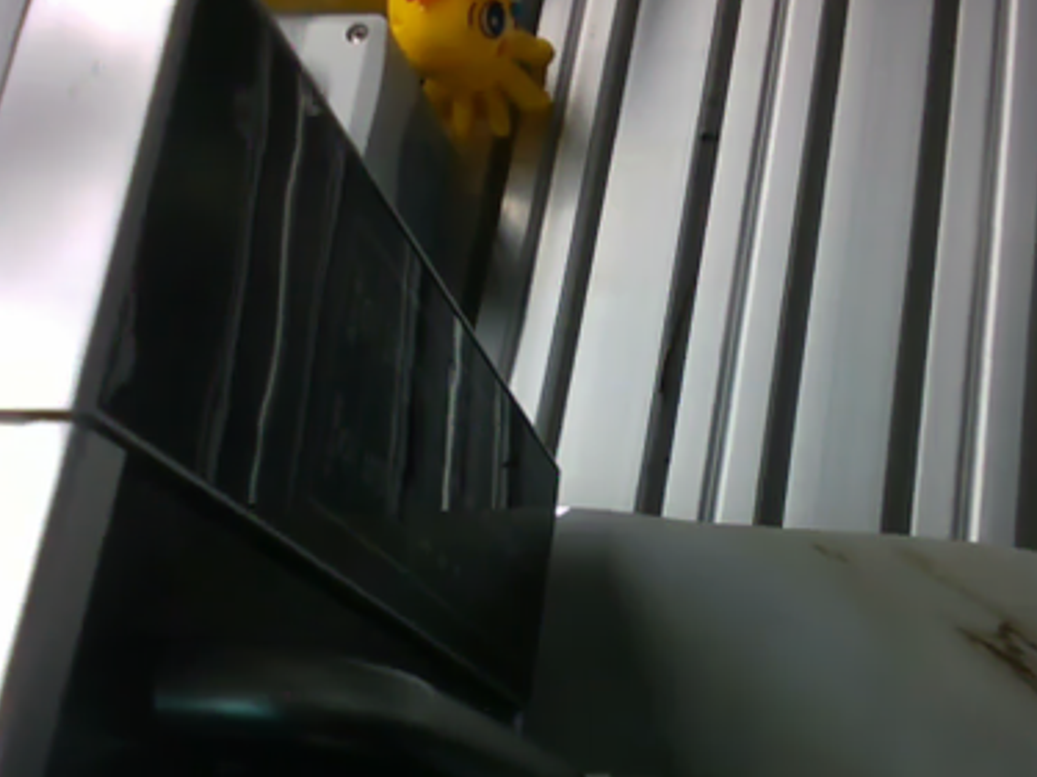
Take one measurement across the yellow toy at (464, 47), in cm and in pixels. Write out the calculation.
Actual size ≈ 3.9 cm
Edges: (422, 74), (514, 17)
Apparent size = √((514 - 422)² + (74 - 17)²) = 108 px
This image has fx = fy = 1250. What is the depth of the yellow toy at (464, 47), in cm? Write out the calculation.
Depth = focal length × actual size / apparent size = 1250 × 3.9 / 108 = 45.1 cm
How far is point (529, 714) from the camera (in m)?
0.400
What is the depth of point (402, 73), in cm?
44.2
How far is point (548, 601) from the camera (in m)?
0.411
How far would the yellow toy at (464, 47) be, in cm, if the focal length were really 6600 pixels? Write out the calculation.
Depth = focal length × actual size / apparent size = 6600 × 3.9 / 108 = 238.3 cm
